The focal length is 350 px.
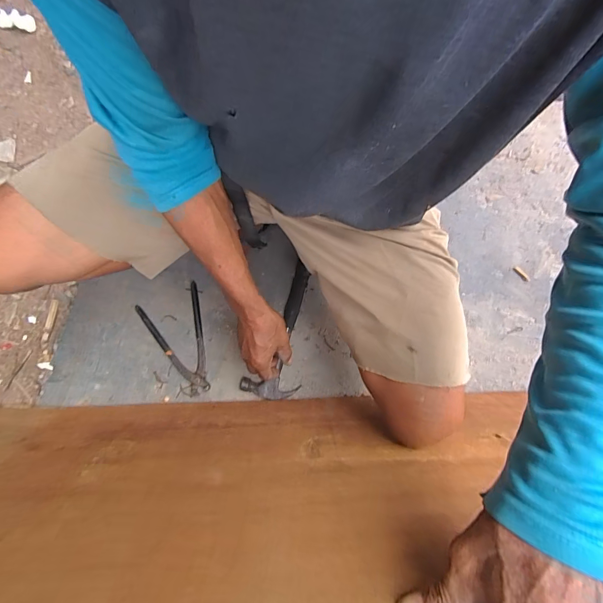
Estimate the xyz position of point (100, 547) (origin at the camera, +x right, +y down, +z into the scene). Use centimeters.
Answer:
(-18.5, 22.6, 31.8)

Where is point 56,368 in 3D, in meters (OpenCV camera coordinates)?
(-0.479, 0.130, 0.677)

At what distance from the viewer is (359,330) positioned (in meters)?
0.463

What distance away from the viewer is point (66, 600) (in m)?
0.269

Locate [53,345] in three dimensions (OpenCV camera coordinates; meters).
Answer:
(-0.502, 0.089, 0.700)

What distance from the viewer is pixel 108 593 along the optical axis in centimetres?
27.2

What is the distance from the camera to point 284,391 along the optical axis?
2.187 ft

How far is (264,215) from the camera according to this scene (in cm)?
49.3

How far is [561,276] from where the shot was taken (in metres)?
0.293

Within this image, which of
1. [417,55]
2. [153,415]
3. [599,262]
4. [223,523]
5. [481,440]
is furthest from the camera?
[153,415]

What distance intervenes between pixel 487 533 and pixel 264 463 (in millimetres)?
283

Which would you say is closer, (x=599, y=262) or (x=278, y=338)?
(x=599, y=262)

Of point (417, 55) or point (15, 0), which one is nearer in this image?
point (417, 55)

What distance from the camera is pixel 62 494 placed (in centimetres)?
39.7

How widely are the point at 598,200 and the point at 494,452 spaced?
360 mm

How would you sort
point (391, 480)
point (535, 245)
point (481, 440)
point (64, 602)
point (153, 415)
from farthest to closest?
point (535, 245), point (153, 415), point (481, 440), point (391, 480), point (64, 602)

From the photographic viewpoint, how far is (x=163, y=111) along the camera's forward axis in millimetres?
295

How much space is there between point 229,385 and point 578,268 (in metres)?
0.572

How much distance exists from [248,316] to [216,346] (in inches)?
8.65

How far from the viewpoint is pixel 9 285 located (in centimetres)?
42.2

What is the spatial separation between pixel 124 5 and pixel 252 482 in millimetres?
439

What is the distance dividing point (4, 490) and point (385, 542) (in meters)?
0.444
